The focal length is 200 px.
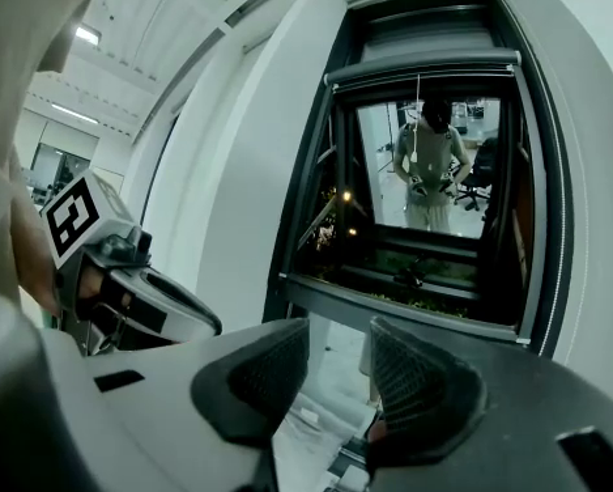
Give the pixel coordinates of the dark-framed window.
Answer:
(435, 193)

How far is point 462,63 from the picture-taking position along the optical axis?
340mm

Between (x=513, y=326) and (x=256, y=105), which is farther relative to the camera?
(x=256, y=105)

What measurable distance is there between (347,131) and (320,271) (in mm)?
649

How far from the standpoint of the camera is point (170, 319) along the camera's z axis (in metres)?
0.147

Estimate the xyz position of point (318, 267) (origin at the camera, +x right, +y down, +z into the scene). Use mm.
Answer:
(49, 94, 857)

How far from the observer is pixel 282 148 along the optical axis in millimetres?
597

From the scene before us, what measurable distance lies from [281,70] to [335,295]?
2.382 ft

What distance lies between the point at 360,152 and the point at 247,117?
2.201ft

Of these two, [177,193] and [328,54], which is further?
[177,193]

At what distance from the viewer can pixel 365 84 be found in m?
0.571

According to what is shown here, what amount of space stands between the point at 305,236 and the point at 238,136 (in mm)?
411

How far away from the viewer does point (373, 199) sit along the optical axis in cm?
111.6

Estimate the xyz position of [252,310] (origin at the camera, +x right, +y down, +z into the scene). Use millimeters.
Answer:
(-175, 209, 636)

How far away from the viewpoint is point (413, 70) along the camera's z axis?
44.2cm

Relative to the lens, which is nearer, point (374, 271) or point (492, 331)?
point (492, 331)

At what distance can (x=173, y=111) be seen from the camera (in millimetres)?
2219

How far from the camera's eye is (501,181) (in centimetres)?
50.1

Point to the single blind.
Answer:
[429, 33]
